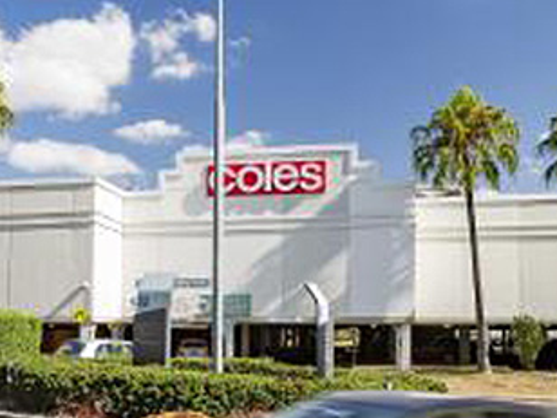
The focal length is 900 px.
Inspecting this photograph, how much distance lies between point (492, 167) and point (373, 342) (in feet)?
39.6

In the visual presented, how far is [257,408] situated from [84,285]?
25928mm

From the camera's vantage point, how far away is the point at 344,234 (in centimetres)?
4003

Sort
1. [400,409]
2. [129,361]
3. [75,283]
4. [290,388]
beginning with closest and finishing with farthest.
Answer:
[400,409] → [290,388] → [129,361] → [75,283]

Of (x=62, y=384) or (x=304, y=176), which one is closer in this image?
(x=62, y=384)

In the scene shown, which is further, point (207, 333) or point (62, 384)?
point (207, 333)

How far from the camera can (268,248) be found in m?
40.7

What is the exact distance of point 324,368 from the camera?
673 inches

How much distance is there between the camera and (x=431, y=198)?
42.1m

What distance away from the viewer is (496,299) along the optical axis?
41.8 meters

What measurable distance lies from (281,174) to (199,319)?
7351 millimetres

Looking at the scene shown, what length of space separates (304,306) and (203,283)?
470 cm

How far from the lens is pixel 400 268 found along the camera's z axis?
1555 inches

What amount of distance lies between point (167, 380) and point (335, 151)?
26.5 m

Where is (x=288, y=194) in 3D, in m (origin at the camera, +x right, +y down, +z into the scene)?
(0.35, -0.62, 40.64)

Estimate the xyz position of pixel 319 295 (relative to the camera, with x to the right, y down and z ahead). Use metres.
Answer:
(0.75, 1.70, 17.92)

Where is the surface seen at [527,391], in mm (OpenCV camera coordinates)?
(8098, 6090, 31563)

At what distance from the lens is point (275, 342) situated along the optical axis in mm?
44409

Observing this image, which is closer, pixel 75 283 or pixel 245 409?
pixel 245 409

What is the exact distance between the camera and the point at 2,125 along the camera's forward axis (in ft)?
125

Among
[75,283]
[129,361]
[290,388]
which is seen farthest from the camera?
[75,283]

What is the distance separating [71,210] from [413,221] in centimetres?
1486

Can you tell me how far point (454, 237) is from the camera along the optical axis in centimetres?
4180
